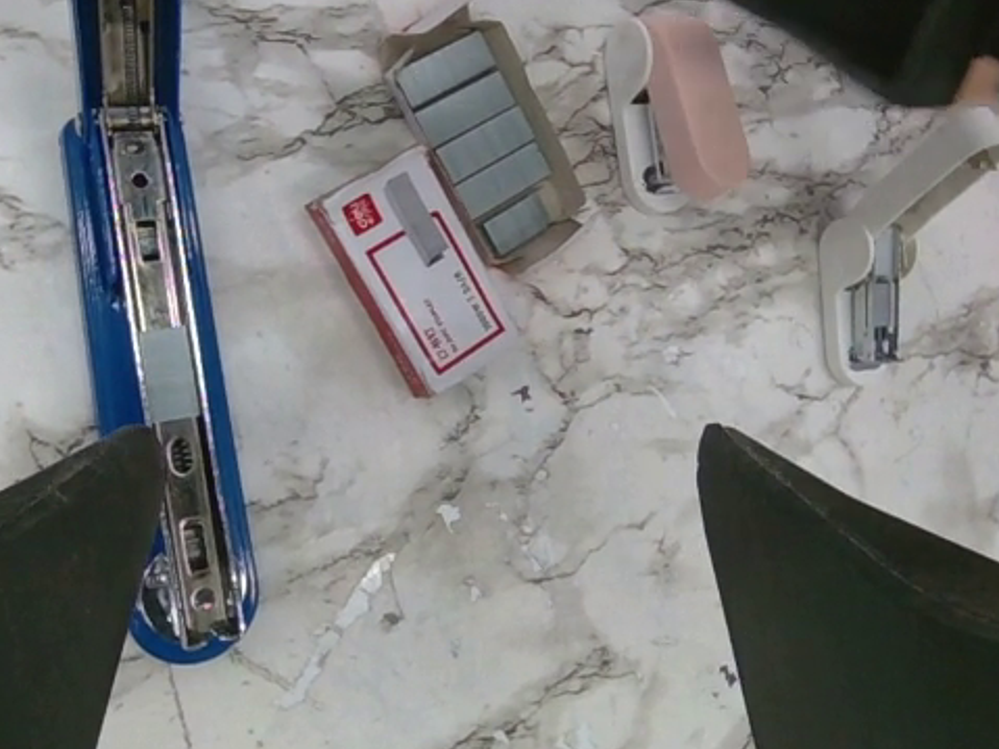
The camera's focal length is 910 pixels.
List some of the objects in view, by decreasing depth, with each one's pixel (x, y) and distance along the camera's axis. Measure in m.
- pink white mini stapler: [678, 132], 0.291 m
- white red staple box: [395, 232], 0.269 m

